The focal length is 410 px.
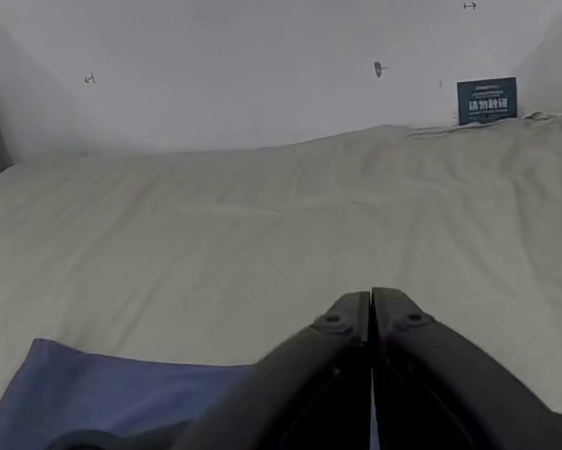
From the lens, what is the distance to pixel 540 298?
460 millimetres

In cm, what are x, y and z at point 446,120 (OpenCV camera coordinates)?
(47.6, -29.2, 108.2)

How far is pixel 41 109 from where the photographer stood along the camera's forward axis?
142.6cm

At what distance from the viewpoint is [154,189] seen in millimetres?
1034

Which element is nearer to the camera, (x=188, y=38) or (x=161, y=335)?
(x=161, y=335)

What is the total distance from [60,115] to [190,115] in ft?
1.917

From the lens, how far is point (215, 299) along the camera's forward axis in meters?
0.639

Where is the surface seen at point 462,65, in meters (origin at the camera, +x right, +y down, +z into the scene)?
(0.497, -0.430, 0.986)

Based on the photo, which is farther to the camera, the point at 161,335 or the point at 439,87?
the point at 439,87

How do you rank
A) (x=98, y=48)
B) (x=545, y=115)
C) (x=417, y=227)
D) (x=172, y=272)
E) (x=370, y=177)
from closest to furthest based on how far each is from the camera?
(x=417, y=227) < (x=172, y=272) < (x=370, y=177) < (x=545, y=115) < (x=98, y=48)

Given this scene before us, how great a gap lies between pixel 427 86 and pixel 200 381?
94.4cm

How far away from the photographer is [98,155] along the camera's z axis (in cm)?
137.8

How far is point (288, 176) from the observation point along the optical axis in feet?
3.152

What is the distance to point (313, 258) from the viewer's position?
67.4cm

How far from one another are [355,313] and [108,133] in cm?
147.6

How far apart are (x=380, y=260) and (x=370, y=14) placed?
28.03 inches

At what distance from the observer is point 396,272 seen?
0.592 metres

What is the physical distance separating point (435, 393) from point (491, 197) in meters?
0.701

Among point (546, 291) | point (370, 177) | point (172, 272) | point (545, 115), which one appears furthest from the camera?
point (545, 115)

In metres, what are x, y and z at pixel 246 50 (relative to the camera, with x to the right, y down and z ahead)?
(-0.115, -0.492, 1.112)

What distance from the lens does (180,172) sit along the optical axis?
1119 mm

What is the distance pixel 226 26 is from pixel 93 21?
50.0cm

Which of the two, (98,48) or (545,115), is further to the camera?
(98,48)
